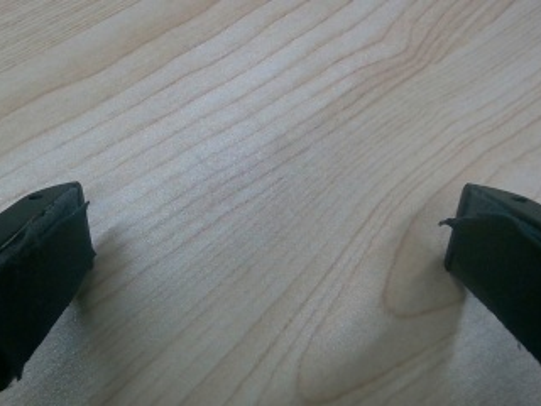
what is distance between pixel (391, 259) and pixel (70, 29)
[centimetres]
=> Taking depth into account, pixel (391, 259) and pixel (70, 29) are 13.5 cm apart.
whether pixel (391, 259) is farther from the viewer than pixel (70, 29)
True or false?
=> False
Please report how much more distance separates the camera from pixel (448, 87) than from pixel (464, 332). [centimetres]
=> From the viewpoint, pixel (448, 87) is farther than pixel (464, 332) by approximately 3.1 cm.
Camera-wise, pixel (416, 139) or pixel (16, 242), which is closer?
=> Checking pixel (416, 139) against pixel (16, 242), the one with less depth is pixel (16, 242).
